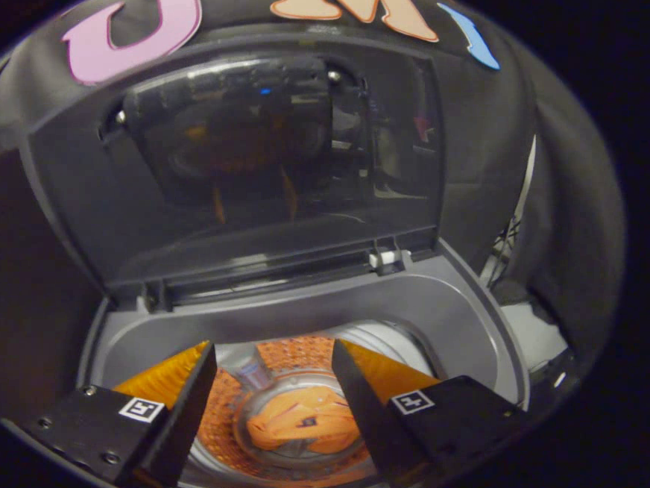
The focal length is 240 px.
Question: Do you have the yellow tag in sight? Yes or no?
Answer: No

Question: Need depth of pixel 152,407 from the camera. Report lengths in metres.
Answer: 0.049 m

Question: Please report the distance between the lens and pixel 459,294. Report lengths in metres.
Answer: 0.182 m

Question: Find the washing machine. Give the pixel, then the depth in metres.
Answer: 449,309, 0.184 m

